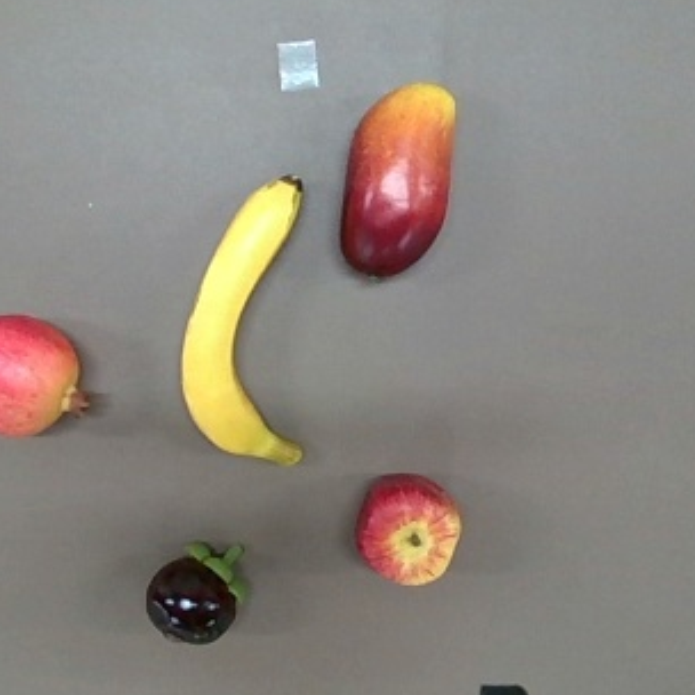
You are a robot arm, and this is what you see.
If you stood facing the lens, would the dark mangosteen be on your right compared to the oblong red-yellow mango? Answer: yes
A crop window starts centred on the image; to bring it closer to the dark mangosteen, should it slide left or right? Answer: left
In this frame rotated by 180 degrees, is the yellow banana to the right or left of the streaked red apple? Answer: right
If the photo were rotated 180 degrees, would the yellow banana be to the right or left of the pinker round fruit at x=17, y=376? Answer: left
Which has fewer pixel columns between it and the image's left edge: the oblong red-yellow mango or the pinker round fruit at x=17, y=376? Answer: the pinker round fruit
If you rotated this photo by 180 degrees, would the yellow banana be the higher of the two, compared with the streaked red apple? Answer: no
